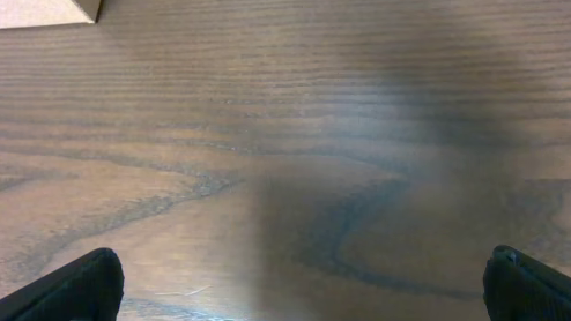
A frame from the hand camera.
closest to lens, pixel (443, 297) or pixel (394, 59)	pixel (443, 297)
extra camera distance pixel (120, 97) compared to pixel (251, 237)	1.3 inches
range to pixel (76, 150)	8.1 inches
Euclidean distance pixel (76, 150) to pixel (251, 237)	4.3 inches
lens-to-pixel (8, 139) distance	8.4 inches
pixel (316, 136) depth	7.5 inches
Euclidean distance pixel (120, 97) to pixel (443, 297)	7.6 inches
